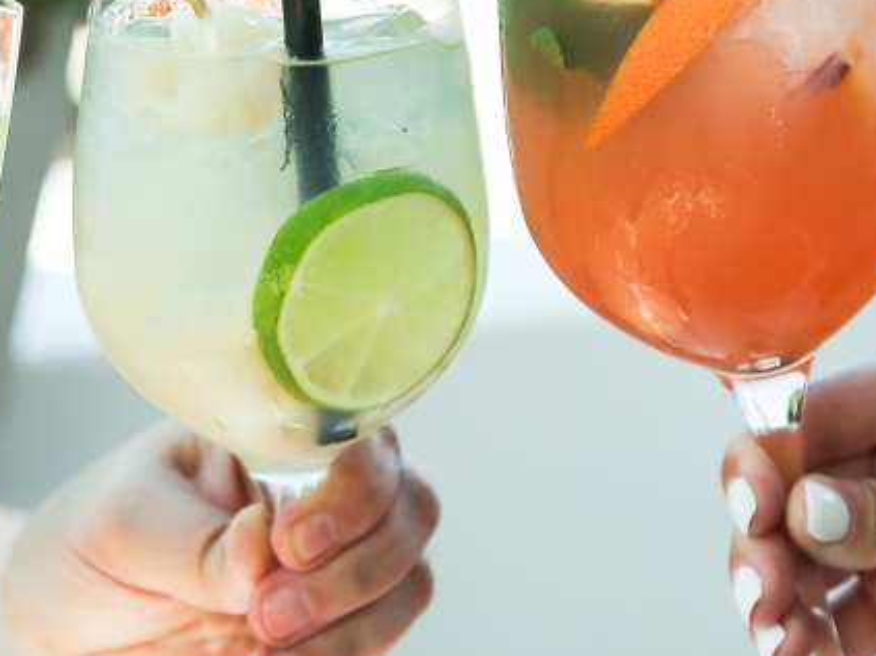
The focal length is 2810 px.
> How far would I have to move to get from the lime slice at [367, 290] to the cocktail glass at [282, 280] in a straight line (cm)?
2.0 cm
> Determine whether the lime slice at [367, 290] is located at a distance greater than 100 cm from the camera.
No
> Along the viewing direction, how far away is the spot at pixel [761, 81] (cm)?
58.2 cm
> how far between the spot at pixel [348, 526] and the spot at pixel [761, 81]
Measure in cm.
15.5 cm
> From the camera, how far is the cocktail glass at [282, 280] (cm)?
57.6 cm
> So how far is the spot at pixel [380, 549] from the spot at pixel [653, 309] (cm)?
10.2 cm
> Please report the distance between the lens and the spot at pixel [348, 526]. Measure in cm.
67.1 cm
